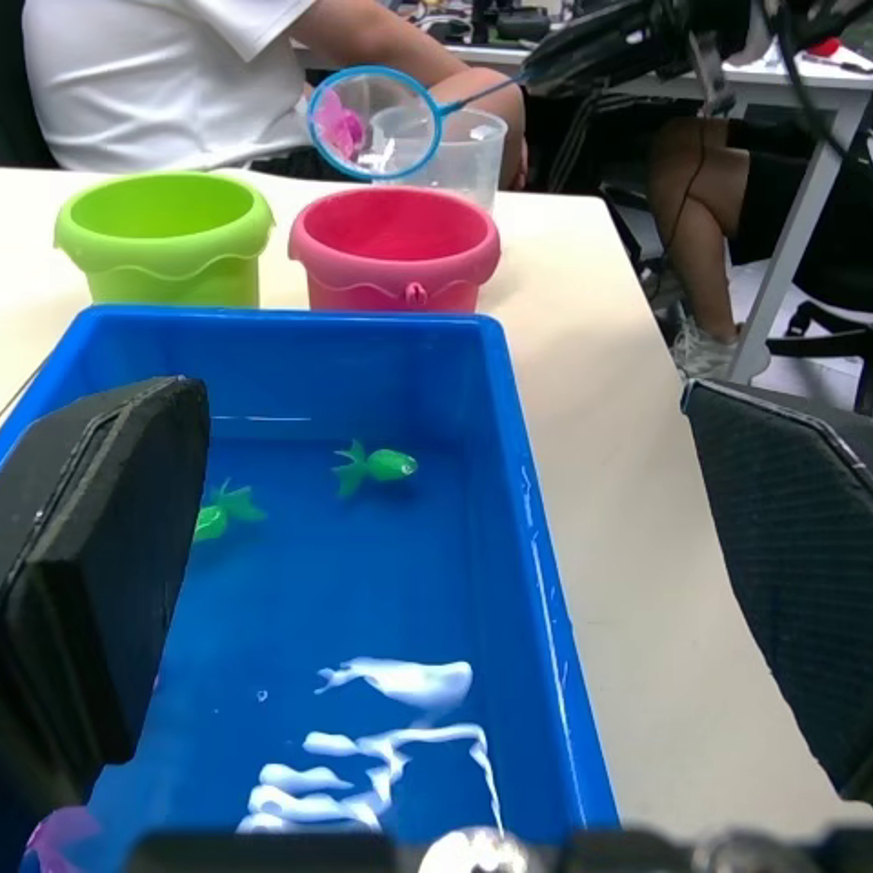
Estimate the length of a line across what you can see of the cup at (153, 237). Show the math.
Physical span ≈ 10.7 cm
Opposite edges: (55, 235), (266, 241)
Span in the image = √((266 - 55)² + (241 - 235)²) = 211 px
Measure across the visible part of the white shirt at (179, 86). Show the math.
Physical span ≈ 33.3 cm
Opposite edges: (31, 86), (302, 86)
Span in the image = 302 - 31 = 271 px
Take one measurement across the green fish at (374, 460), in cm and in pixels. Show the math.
Physical span ≈ 3.2 cm
Opposite edges: (335, 473), (399, 452)
Span in the image = √((399 - 335)² + (473 - 452)²) = 67 px
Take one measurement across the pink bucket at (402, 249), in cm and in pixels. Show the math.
Physical span ≈ 10.8 cm
Opposite edges: (289, 247), (499, 251)
Span in the image = √((499 - 289)² + (251 - 247)²) = 210 px
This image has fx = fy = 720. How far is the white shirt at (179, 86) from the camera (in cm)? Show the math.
Distance from the camera = focal length · physical span / span in the image = 720 · 33.3 / 271 = 88.5 cm
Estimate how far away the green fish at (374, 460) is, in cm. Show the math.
Distance from the camera = focal length · physical span / span in the image = 720 · 3.2 / 67 = 34.4 cm
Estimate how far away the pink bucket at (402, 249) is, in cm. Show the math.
Distance from the camera = focal length · physical span / span in the image = 720 · 10.8 / 210 = 37.0 cm
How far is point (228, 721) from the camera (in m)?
0.236
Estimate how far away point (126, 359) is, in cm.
33.0
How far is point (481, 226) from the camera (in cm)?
38.9
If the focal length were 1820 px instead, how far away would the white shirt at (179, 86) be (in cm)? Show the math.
Distance from the camera = focal length · physical span / span in the image = 1820 · 33.3 / 271 = 223.6 cm
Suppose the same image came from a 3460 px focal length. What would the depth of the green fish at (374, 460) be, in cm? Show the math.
Distance from the camera = focal length · physical span / span in the image = 3460 · 3.2 / 67 = 165.3 cm
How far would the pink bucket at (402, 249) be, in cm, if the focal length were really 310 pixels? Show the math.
Distance from the camera = focal length · physical span / span in the image = 310 · 10.8 / 210 = 15.9 cm
